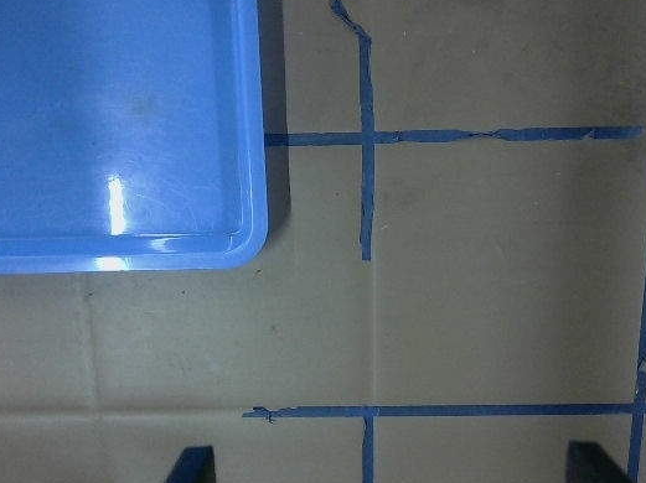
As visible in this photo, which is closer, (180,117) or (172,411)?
(180,117)

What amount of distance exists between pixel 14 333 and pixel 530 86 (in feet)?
1.592

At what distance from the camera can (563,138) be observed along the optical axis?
1.495 feet

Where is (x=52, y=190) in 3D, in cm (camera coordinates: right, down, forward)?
(-22.4, -4.3, 48.7)

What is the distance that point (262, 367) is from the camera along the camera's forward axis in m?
0.507

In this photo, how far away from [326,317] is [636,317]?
26.6 centimetres

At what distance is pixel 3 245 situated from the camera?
49.1 centimetres

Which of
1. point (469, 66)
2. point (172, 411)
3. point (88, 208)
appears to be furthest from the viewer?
point (172, 411)

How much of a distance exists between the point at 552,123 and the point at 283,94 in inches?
8.57

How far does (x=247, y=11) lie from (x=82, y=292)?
0.896 feet

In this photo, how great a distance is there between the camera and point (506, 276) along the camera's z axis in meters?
0.479

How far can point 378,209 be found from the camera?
0.475 meters

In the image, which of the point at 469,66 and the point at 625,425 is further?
the point at 625,425

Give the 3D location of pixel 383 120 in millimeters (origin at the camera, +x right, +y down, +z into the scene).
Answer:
(49, -98, 462)

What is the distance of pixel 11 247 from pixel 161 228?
125mm

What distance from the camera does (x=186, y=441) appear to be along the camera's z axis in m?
0.524

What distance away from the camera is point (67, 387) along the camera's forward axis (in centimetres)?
52.1

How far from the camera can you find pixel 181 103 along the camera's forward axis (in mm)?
468

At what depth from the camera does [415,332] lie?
49.3 cm

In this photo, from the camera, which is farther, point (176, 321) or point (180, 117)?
point (176, 321)

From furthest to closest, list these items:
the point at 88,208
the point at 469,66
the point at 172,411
1. the point at 172,411
2. the point at 88,208
3. the point at 469,66

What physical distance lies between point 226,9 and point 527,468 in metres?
0.471

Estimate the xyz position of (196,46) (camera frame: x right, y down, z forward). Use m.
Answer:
(-0.100, -0.154, 0.459)
